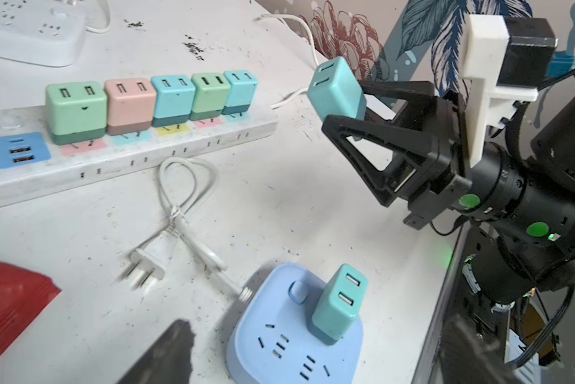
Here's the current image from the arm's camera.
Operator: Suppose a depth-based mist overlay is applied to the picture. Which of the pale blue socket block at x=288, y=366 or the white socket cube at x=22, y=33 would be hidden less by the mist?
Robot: the pale blue socket block
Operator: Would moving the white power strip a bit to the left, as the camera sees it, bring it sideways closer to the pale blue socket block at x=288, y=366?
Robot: no
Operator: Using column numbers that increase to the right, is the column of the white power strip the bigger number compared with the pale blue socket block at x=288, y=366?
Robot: no
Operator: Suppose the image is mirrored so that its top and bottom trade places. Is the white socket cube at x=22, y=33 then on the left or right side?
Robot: left
